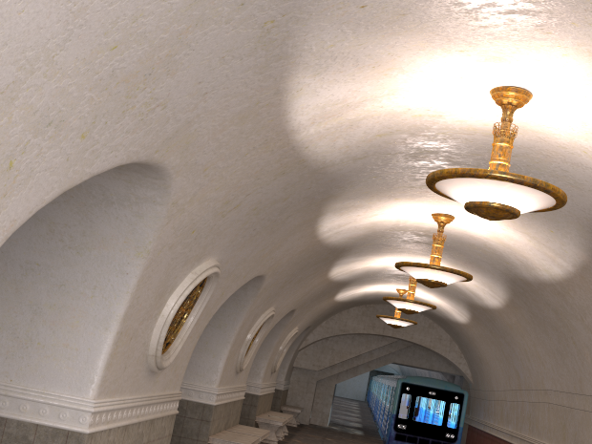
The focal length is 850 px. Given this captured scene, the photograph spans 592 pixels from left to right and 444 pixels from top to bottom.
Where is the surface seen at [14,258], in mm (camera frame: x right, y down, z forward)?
(-2183, 284, 6678)

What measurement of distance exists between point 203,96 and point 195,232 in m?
2.37

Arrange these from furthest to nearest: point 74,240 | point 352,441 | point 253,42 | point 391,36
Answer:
point 352,441 → point 74,240 → point 391,36 → point 253,42

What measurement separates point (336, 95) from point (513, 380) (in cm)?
1357

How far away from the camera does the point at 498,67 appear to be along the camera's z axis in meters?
5.71

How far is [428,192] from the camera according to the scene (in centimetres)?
967

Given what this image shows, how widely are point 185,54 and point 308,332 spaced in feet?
67.1

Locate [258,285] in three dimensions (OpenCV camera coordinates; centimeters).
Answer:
(-52, 88, 1185)

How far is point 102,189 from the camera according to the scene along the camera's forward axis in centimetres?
607

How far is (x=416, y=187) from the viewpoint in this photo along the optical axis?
9443 millimetres

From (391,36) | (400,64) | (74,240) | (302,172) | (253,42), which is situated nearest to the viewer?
(253,42)

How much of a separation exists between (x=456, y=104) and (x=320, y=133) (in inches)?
42.9

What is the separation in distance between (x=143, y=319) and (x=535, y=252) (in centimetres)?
561

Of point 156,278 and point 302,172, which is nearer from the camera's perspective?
point 156,278

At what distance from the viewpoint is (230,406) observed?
46.6ft

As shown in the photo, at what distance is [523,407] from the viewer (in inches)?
678

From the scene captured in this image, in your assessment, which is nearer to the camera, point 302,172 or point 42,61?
point 42,61

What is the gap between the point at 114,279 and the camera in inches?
260

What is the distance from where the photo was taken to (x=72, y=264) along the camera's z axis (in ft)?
21.7

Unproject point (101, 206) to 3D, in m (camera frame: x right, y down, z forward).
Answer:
(-1.41, -0.11, 6.22)

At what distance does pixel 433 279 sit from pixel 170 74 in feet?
22.2

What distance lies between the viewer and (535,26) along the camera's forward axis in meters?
5.00

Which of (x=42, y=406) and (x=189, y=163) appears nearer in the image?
(x=189, y=163)
